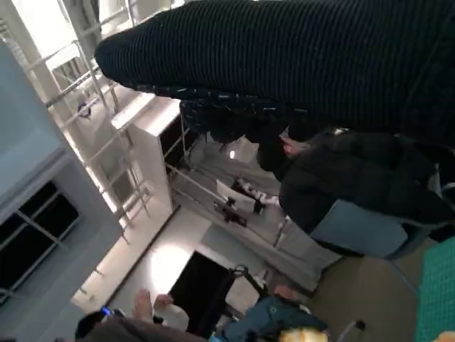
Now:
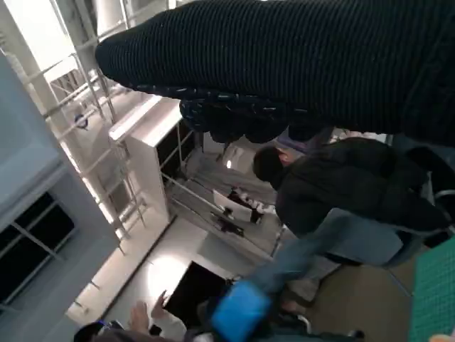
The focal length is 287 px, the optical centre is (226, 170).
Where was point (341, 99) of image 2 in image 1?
on the gripper
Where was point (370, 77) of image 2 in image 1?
on the gripper
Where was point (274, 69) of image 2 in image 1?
on the gripper
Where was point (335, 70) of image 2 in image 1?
on the gripper
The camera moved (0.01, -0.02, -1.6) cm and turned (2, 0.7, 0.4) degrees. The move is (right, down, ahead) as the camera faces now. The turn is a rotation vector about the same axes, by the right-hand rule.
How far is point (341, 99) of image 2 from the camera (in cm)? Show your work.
In image 1: it moves with the camera, so can't triangulate
Depth by eye: about 6.4 cm
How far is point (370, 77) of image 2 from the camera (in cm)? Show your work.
In image 1: it moves with the camera, so can't triangulate
Depth by eye: about 5.9 cm
